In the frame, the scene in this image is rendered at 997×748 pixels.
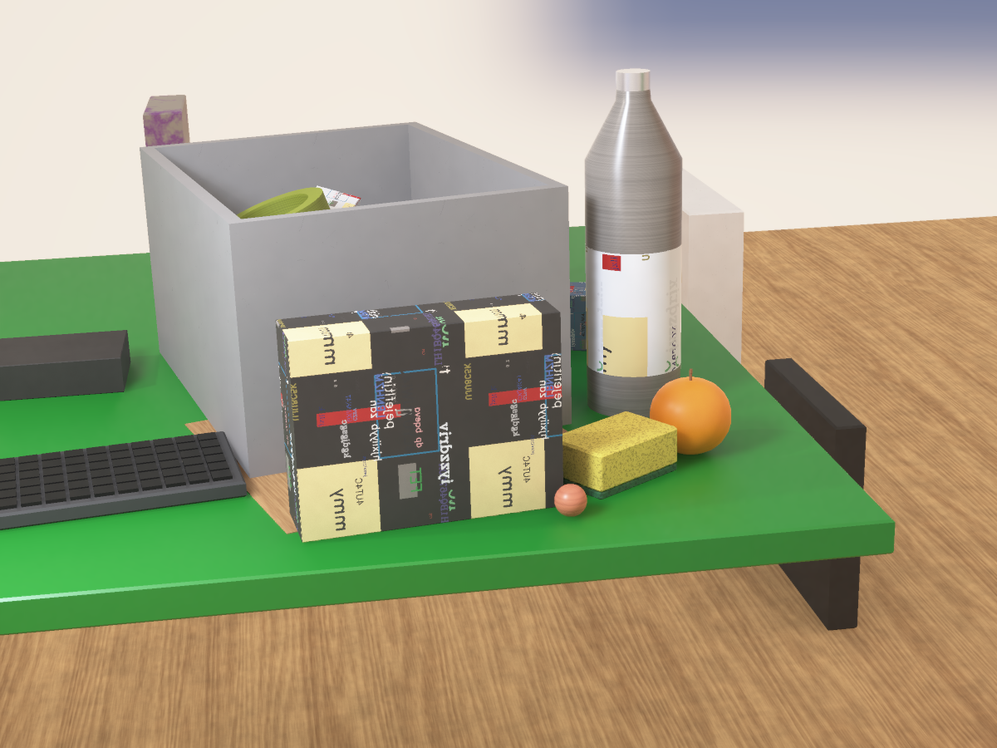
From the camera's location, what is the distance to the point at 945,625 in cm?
307.8

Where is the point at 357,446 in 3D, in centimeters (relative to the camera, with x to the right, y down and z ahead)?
(-10.7, 5.5, 121.1)

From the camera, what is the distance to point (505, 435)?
1.243 meters

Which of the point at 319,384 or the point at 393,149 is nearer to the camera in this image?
the point at 319,384

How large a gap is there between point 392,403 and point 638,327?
31.8 cm

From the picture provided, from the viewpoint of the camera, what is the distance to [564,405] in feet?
4.757

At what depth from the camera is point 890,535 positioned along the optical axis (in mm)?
1238

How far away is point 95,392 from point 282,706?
4.601 ft

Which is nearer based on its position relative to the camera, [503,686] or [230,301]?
[230,301]

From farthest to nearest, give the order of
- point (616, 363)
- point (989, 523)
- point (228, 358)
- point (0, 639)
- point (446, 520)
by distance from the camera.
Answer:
1. point (989, 523)
2. point (0, 639)
3. point (616, 363)
4. point (228, 358)
5. point (446, 520)

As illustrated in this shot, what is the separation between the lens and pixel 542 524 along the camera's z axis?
1244 millimetres

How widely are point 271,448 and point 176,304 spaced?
27.9 centimetres

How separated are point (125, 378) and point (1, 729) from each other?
1.446 meters

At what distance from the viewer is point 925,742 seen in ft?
8.800

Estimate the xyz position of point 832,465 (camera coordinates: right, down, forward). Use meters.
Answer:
(0.282, 0.077, 1.345)

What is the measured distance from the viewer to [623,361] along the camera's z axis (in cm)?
145.4

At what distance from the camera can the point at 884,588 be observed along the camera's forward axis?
3239mm
